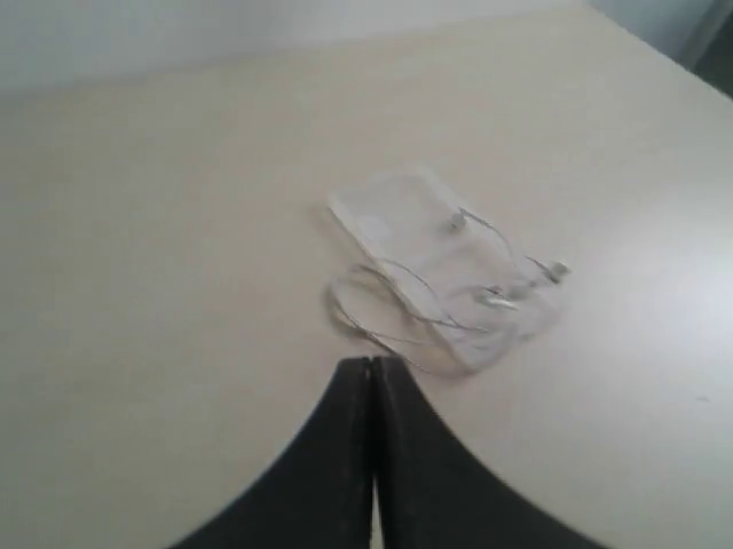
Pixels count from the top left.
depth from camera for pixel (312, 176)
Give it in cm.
51.8
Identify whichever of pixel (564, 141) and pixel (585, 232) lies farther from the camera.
pixel (564, 141)
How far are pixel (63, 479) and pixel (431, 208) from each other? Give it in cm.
34.8
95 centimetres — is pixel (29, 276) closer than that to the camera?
yes
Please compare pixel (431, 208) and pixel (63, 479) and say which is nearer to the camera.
pixel (63, 479)
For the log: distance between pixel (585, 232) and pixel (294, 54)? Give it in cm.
37.4
